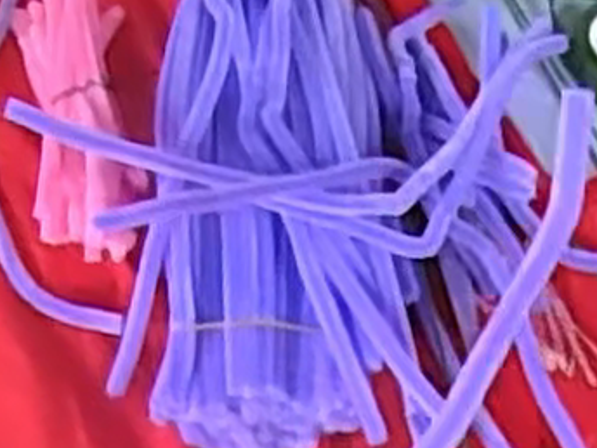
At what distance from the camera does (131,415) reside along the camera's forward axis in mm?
491

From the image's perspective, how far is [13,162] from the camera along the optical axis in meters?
0.560

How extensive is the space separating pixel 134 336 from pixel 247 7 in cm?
15.3

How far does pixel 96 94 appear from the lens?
567 millimetres

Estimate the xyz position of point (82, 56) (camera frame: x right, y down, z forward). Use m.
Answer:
(-0.095, -0.073, 0.574)

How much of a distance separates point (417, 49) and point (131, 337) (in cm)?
18.4

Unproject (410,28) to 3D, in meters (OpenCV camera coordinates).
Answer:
(0.050, -0.087, 0.590)

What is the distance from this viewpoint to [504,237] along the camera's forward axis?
20.56 inches

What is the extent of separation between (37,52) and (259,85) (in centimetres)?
11.9

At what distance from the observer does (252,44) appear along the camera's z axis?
1.778 feet

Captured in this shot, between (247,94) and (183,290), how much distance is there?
0.088 metres

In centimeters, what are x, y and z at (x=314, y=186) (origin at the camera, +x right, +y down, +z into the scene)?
(0.6, -1.4, 48.8)

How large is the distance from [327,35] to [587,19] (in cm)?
13.2

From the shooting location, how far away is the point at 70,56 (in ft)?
1.888

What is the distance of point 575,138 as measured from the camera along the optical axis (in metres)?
0.312

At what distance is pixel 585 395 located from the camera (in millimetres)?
504

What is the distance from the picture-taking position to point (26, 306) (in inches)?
20.31
